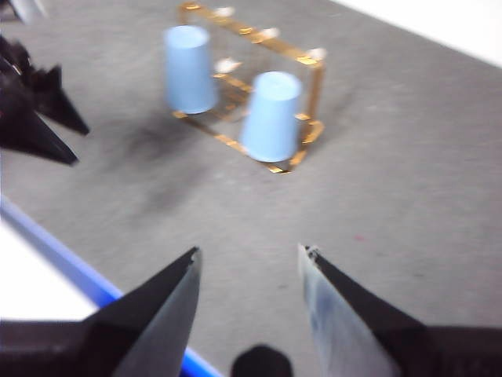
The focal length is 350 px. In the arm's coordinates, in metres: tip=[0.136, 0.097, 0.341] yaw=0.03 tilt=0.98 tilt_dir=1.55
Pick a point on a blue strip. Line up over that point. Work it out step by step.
Blue strip: at (110, 292)
Spot straight below the gripper: (233, 374)
Gap right in the picture ~ -0.158 m
Gap up in the picture ~ 0.090 m
Picture right, in the arm's axes = (cos(yaw), sin(yaw)) = (cos(0.03), sin(0.03)) = (1.000, 0.030)
Picture up, in the arm's axes = (-sin(yaw), cos(yaw)) = (-0.030, 1.000)
Move = gap right * picture right + gap up * picture up = -0.158 * (1.000, 0.030) + 0.090 * (-0.030, 1.000) = (-0.161, 0.085) m
New position = tip + move = (0.136, 0.097) + (-0.161, 0.085) = (-0.025, 0.182) m
Length of the move = sqrt((-0.161)**2 + 0.085**2) = 0.182 m
Lined up before the move (within 0.02 m)? 0.182 >= 0.02, so no
